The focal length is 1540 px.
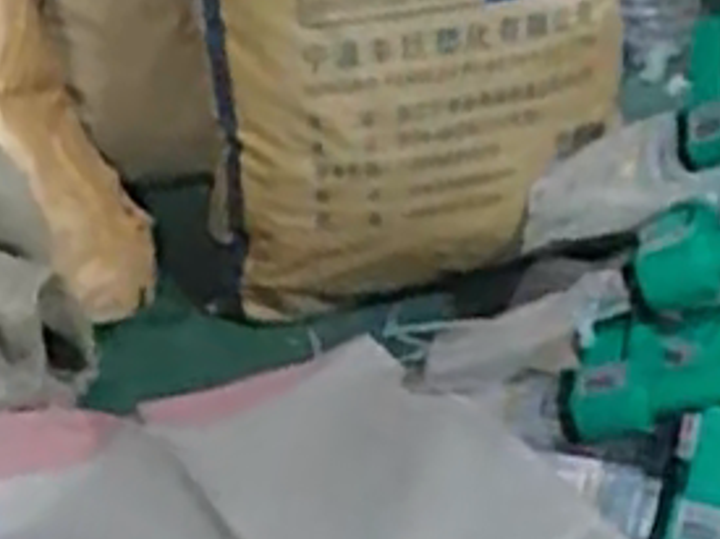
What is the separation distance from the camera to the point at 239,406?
4.309 ft

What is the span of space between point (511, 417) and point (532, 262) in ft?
0.747

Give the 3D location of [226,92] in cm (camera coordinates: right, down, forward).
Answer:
(-12.1, -15.9, 140.8)

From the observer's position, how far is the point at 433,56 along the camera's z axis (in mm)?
1352

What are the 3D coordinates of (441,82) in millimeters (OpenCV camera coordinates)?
(69, -159, 1341)

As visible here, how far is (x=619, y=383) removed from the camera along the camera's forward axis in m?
1.130

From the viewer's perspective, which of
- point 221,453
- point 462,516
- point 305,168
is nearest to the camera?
point 462,516

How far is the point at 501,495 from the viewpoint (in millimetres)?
1131

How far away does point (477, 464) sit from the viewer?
117.1 cm

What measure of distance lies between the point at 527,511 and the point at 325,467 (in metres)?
0.184

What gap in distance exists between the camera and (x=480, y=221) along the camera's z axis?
4.472 ft

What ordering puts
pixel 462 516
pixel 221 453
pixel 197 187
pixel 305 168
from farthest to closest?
1. pixel 197 187
2. pixel 305 168
3. pixel 221 453
4. pixel 462 516

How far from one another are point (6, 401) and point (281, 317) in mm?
294

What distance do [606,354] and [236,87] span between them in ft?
1.454

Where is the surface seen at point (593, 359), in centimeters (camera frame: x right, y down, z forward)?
(17.5, 6.9, 117.5)

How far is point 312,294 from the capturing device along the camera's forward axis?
1.411 m

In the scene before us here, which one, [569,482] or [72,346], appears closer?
[569,482]

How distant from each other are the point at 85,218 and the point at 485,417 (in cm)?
45.1

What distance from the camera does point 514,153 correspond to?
1.358 m

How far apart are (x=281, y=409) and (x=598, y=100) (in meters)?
0.394

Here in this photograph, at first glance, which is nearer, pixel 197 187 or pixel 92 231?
pixel 92 231

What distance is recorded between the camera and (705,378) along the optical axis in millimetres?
1122
